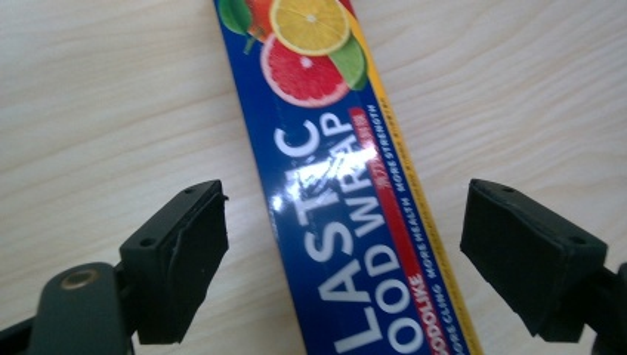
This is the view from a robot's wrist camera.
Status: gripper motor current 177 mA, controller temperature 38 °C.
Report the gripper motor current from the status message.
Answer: 177 mA
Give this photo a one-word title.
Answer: Packaging
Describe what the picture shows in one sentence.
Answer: A long blue box of plastic food wrap with citrus fruit printed on it lies on a pale wood-grain surface between two black gripper fingers.
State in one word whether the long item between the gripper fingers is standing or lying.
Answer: Lying
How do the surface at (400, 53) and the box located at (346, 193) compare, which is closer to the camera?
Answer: box located at (346, 193)
